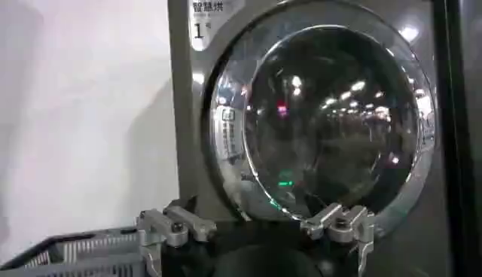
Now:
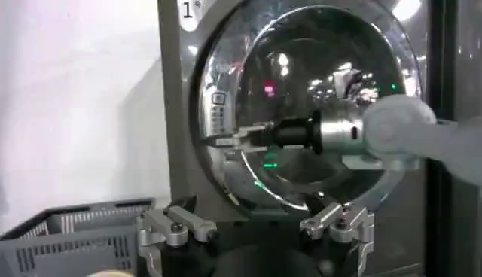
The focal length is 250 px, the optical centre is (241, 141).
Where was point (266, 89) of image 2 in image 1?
[279, 108]
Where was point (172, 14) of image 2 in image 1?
[183, 37]
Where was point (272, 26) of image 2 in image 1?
[280, 45]
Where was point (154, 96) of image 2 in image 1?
[163, 122]
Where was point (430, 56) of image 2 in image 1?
[438, 76]
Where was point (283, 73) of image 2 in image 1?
[295, 92]
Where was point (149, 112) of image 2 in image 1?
[157, 137]
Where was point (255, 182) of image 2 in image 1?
[270, 201]
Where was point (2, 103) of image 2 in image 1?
[16, 130]
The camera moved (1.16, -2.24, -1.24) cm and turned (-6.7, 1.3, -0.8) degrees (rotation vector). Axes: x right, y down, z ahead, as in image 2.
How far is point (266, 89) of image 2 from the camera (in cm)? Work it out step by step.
Match in image 1: (279, 108)
Lens distortion: small
Without the rotation = (279, 108) rotated by (6.7, -1.3, 0.8) degrees = (275, 78)
Disparity in y = 78 - 89 = -11 px
Pixels from centre = 78 - 141 = -63 px
Depth = (focal length * move down - pixels from centre * move ahead) / disparity = (250 * (-2.24) - (-63) * (-1.24)) / (-11) = (-560 - 78.12) / (-11) = -638.12 / (-11) = 58.0 cm
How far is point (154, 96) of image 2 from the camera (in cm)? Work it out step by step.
Match in image 1: (163, 122)
Lens distortion: small
Without the rotation = (163, 122) rotated by (6.7, -1.3, 0.8) degrees = (156, 91)
Disparity in y = 91 - 96 = -5 px, too small to triangulate
Depth: about 118.6 cm
